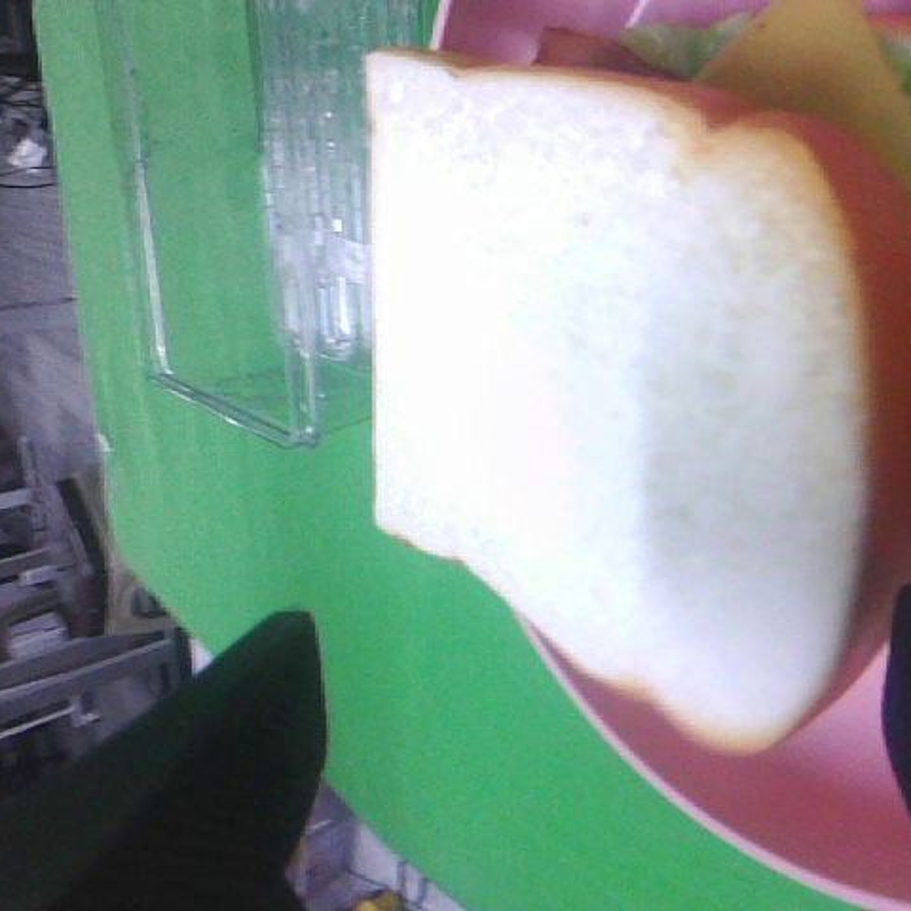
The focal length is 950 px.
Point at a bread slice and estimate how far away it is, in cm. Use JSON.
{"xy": [623, 374], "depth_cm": 14.4}
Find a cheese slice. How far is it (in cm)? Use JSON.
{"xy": [809, 55], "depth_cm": 14.2}
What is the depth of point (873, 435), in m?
0.121
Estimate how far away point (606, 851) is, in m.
0.281
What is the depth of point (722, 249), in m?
0.128
